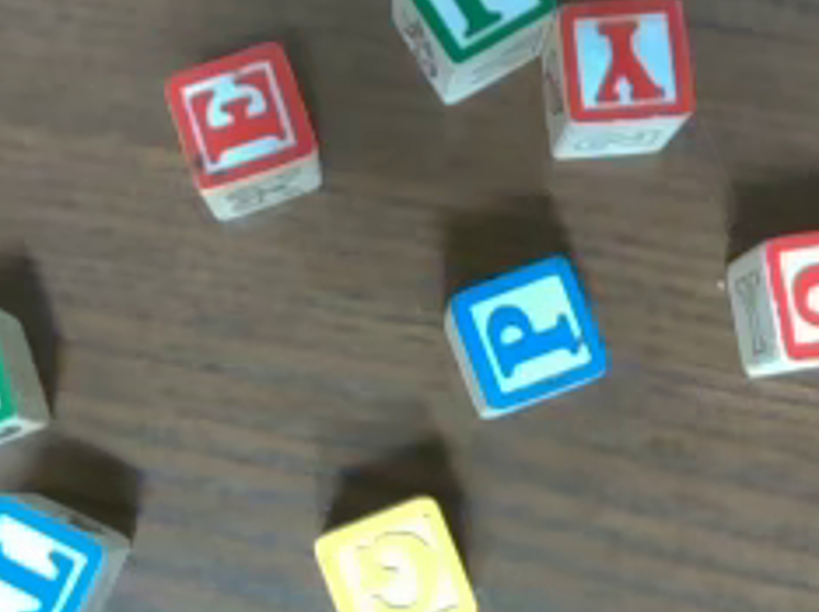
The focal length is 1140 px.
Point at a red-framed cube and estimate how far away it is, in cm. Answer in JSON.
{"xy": [232, 99], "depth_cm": 27.2}
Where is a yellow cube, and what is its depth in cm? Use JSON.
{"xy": [404, 599], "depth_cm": 26.1}
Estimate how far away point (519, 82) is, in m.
0.303
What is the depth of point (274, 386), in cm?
29.6
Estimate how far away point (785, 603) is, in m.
0.290
